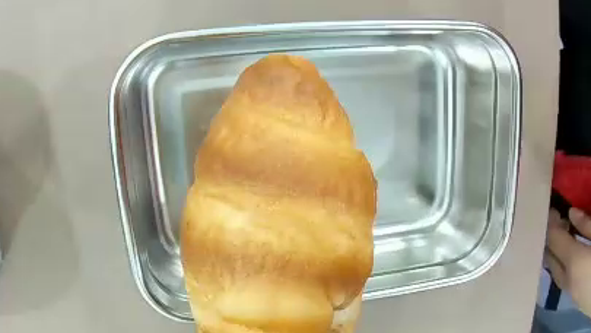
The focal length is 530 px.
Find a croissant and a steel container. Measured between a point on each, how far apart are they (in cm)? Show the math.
Croissant: pixel (276, 228), depth ≈ 11.6 cm
Steel container: pixel (498, 170), depth ≈ 25.1 cm
Offset in the image plane ≈ 11.5 cm
Depth offset = 25.1 - 11.6 = 13.5 cm
Total distance = sqrt(offset in the image plane^2 + depth offset^2) = sqrt(11.5^2 + 13.5^2) = 17.7 cm
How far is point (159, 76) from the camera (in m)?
0.250
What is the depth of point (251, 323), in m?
0.117
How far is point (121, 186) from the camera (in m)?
0.207
